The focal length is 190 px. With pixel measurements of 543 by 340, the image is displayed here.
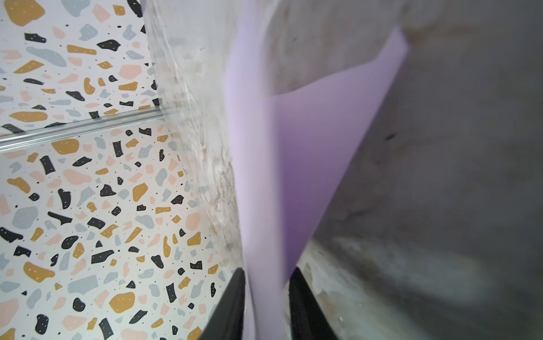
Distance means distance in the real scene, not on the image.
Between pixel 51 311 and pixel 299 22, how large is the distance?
88.7cm

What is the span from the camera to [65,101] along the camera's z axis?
1.713 feet

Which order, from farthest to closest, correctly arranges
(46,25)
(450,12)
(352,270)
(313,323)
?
(46,25) → (352,270) → (313,323) → (450,12)

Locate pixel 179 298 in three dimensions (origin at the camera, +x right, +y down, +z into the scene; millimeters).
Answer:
(-314, 411, 650)

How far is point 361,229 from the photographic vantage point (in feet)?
0.256

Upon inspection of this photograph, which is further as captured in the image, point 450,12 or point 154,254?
point 154,254

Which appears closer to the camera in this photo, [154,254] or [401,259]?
[401,259]

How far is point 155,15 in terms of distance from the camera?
0.914 ft

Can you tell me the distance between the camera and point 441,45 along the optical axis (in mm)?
42

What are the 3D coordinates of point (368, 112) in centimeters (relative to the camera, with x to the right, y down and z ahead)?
(3.0, -1.7, 6.0)

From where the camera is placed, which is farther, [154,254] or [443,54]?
[154,254]

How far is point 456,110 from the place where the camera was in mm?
44

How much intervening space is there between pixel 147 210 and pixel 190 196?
0.146m

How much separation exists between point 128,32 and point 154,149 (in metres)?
0.372

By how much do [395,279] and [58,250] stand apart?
0.856 meters

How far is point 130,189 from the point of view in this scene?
2.149 feet

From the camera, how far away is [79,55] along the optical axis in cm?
43.1

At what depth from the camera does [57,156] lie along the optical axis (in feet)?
1.952

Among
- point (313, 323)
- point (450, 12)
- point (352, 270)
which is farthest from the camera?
point (352, 270)

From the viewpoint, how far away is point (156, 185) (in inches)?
27.10

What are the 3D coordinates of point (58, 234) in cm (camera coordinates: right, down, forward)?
(-64.3, 18.2, 56.4)

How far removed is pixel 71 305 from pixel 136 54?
0.692 metres

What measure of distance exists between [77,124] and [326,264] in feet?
2.800
